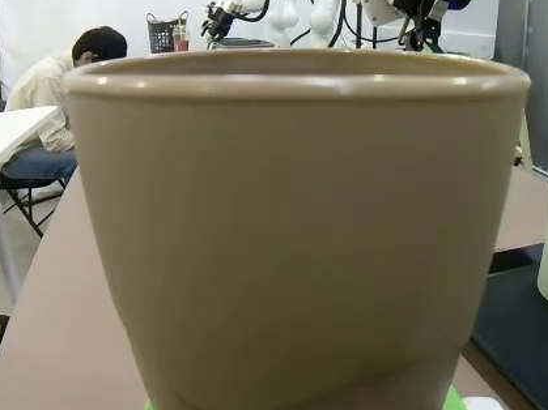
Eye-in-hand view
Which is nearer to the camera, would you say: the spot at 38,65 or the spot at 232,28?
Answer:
The spot at 38,65 is closer.
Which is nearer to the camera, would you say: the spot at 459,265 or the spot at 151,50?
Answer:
The spot at 459,265 is closer.
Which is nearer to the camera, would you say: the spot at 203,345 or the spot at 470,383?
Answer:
The spot at 203,345 is closer.
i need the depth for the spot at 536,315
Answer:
That's 11.1 inches.
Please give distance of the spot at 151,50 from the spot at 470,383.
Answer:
Approximately 113.8 inches.
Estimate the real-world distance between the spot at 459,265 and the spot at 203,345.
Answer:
Roughly 1.5 inches.
